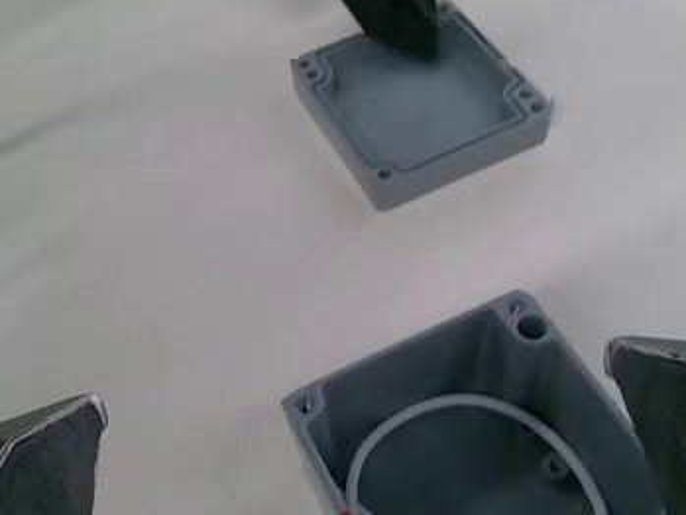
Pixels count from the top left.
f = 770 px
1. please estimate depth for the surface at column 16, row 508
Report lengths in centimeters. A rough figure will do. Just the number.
7
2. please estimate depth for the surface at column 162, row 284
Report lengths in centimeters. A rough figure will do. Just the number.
26
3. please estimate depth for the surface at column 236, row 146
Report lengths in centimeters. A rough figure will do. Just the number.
30
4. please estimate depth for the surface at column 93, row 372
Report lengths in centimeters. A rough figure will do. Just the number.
24
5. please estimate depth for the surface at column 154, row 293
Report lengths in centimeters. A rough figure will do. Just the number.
26
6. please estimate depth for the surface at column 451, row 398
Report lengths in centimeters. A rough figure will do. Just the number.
20
